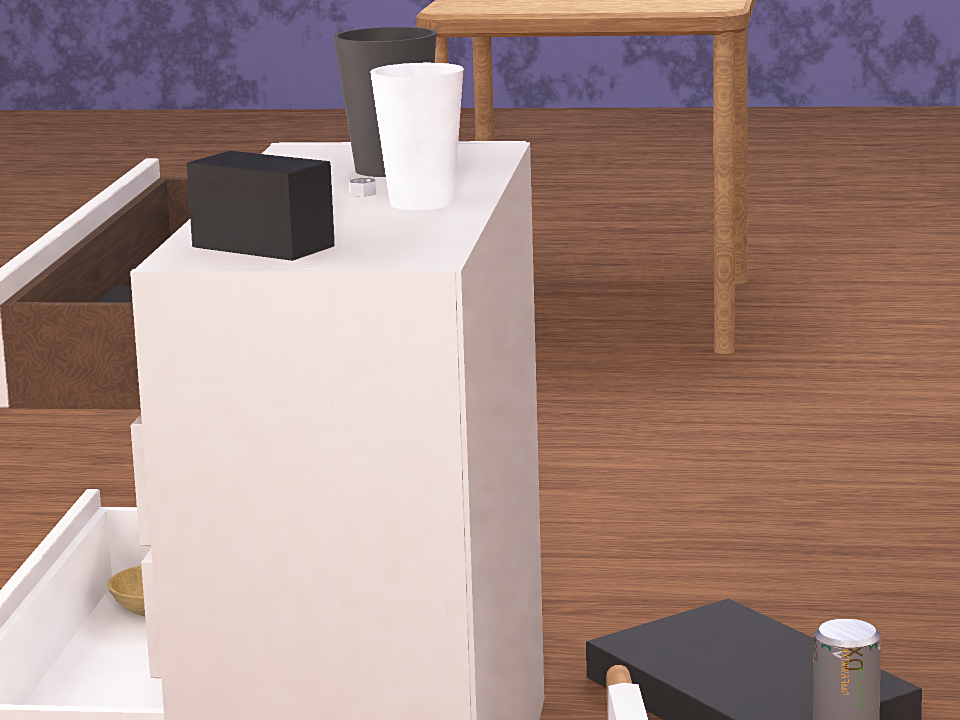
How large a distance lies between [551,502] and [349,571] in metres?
1.005

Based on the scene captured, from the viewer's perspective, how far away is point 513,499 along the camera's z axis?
1.801m

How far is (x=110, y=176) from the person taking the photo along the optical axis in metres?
4.396

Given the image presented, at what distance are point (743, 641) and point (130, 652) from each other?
553 millimetres

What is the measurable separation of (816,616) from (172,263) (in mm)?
914

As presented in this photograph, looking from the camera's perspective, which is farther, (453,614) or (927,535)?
(927,535)

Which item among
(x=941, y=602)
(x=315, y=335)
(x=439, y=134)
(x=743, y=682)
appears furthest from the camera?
(x=941, y=602)

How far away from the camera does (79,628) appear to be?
1.956 m

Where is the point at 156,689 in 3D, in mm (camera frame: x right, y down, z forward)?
(-258, 263, 1830)

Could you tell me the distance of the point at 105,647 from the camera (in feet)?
6.283

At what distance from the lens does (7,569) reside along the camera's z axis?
2.402 m

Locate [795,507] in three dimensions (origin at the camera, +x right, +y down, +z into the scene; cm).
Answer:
(34.5, 16.1, 250.8)

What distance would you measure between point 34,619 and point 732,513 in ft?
2.998

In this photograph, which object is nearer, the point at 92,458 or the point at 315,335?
the point at 315,335

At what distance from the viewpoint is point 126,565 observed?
2.047 m

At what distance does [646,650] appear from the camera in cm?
205.7

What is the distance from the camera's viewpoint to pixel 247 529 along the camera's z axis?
5.111 feet

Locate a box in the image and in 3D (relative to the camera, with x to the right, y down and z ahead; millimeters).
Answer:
[261, 204], at (-146, -104, 1535)
